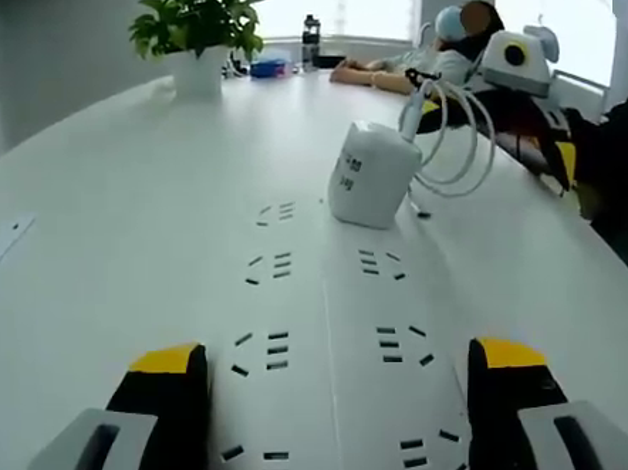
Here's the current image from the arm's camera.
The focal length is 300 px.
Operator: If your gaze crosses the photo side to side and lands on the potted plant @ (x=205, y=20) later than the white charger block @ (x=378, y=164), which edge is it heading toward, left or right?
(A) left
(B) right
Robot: (A)
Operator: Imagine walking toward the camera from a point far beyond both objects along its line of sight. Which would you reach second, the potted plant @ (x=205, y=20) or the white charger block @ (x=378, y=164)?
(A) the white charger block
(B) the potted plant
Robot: (A)
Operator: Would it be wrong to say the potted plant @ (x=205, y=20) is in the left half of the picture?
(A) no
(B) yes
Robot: (A)
